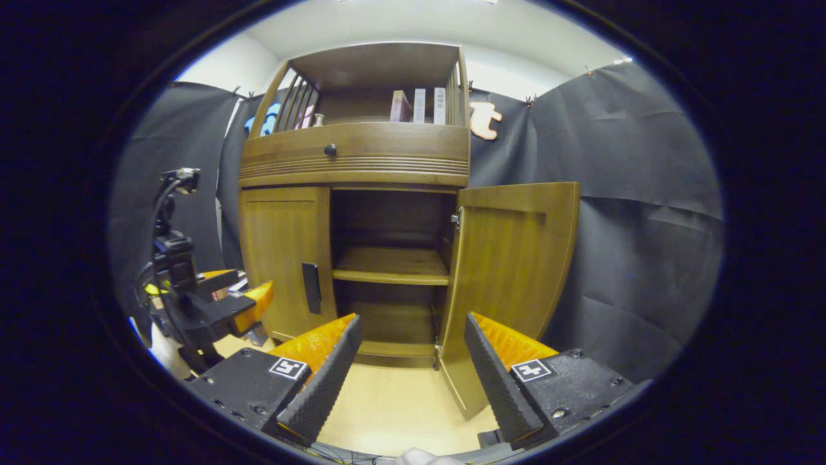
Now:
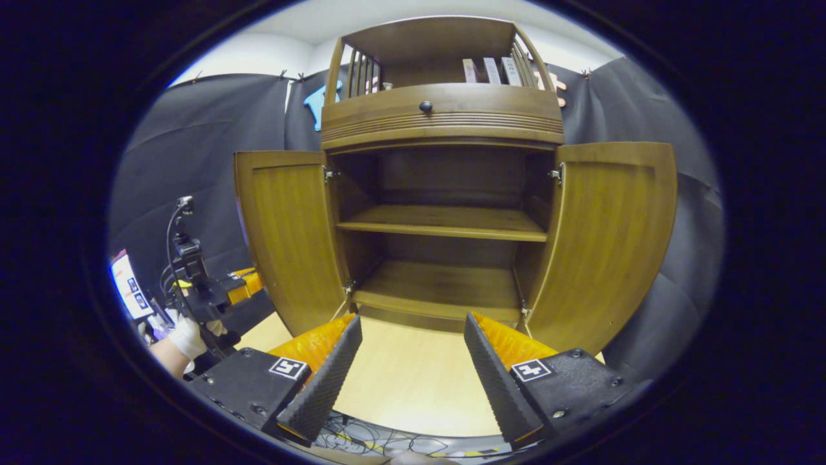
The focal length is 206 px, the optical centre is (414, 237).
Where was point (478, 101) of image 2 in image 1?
[385, 143]
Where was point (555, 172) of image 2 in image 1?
[454, 216]
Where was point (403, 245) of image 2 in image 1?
hidden
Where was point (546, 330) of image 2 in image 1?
[456, 365]
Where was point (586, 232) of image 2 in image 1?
[481, 280]
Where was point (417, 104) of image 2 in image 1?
[324, 146]
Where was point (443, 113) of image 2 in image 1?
[347, 157]
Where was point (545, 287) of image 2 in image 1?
[451, 326]
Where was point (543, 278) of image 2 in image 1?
[448, 318]
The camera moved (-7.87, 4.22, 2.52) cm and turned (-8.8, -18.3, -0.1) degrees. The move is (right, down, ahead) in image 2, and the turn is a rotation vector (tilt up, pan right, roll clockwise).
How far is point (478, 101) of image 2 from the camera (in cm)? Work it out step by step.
In image 1: (385, 143)
Lens distortion: too large to triangulate
Depth ≈ 32.6 cm
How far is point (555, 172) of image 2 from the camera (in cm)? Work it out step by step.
In image 1: (454, 216)
Lens distortion: too large to triangulate
Depth ≈ 32.9 cm
